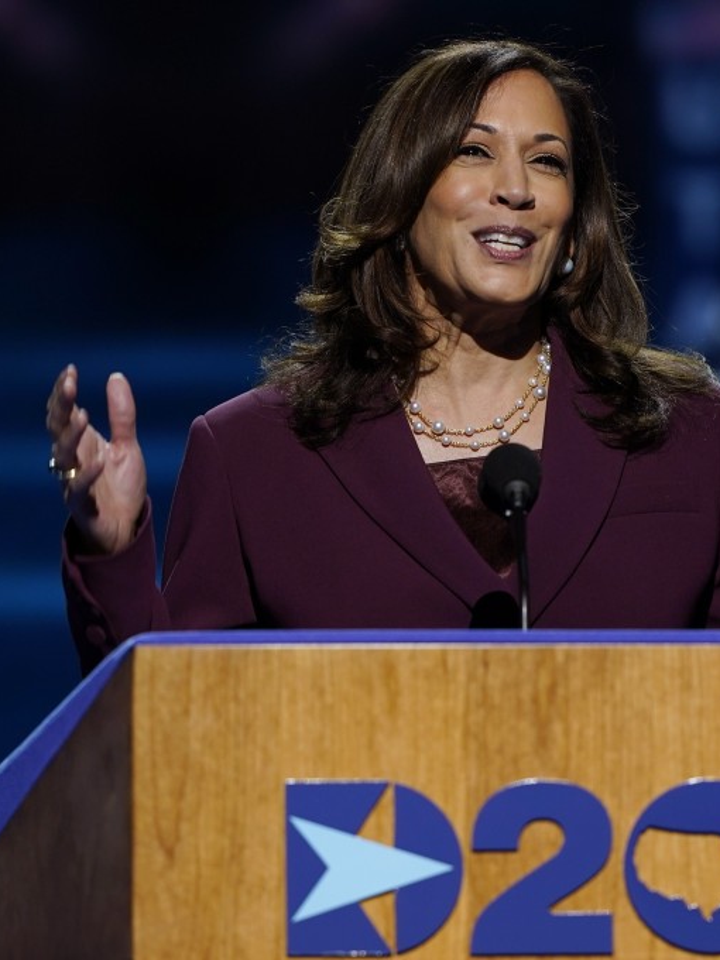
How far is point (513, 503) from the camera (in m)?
10.484
